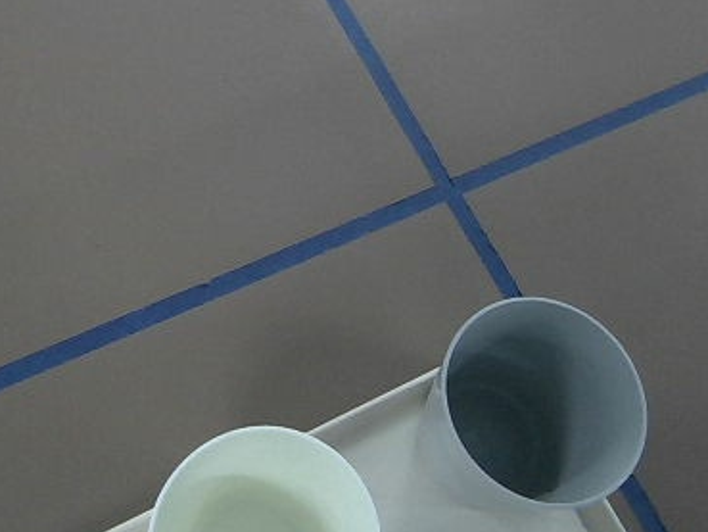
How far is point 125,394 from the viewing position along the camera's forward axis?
393 millimetres

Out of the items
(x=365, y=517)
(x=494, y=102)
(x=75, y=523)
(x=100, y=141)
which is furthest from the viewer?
(x=494, y=102)

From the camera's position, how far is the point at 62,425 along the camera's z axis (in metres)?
0.38

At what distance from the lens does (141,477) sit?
0.38m

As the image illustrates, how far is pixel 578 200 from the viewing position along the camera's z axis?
467mm

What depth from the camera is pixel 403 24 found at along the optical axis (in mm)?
492

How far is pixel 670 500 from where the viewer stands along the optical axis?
16.41 inches

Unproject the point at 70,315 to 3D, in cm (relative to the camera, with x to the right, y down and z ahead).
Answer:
(-12.9, 2.3, 40.2)

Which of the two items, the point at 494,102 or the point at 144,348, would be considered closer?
the point at 144,348

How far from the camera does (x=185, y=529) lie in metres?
0.37

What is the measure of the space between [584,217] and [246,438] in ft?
0.75

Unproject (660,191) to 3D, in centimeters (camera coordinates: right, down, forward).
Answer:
(16.0, -4.0, 47.7)

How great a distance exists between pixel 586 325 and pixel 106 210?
0.23 meters

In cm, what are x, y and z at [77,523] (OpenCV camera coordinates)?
(-11.4, 10.6, 37.1)

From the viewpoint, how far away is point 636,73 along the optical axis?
503 mm

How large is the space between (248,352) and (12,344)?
0.346ft

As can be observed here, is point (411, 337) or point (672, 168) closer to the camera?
point (411, 337)

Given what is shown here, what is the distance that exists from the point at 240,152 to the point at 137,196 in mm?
57

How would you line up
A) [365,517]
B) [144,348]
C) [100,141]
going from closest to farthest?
[365,517] → [144,348] → [100,141]

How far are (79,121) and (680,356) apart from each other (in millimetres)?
316

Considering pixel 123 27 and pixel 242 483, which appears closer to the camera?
pixel 242 483

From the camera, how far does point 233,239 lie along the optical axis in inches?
16.87

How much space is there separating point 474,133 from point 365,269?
10.0 centimetres
